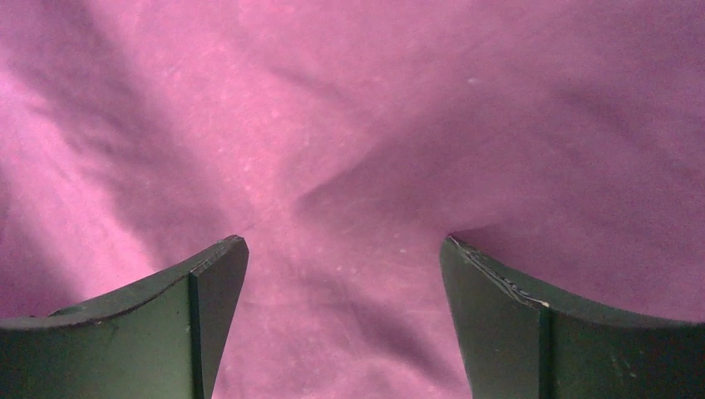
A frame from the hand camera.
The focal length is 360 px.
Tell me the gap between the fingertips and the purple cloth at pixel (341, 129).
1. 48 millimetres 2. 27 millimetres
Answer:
1
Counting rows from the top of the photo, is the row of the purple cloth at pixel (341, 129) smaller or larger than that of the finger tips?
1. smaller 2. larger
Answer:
1
